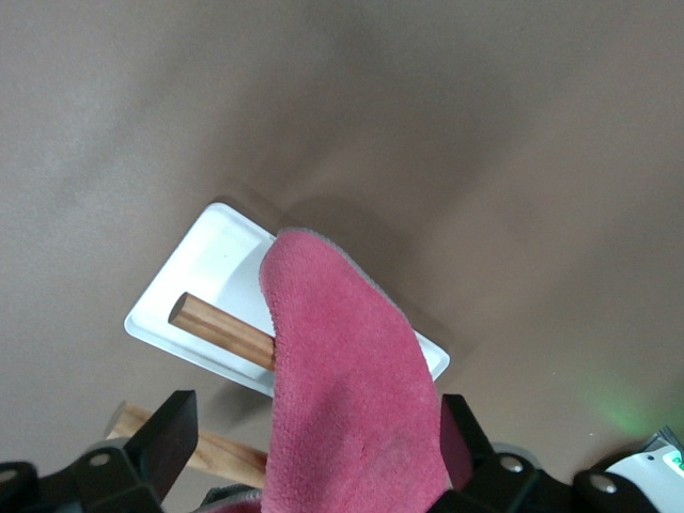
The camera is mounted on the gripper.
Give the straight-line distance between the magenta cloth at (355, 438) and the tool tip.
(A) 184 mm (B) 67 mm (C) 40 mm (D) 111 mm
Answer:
C
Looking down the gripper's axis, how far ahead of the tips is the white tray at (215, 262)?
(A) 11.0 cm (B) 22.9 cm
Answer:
A
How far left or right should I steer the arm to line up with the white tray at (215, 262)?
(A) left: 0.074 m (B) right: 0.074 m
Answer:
A
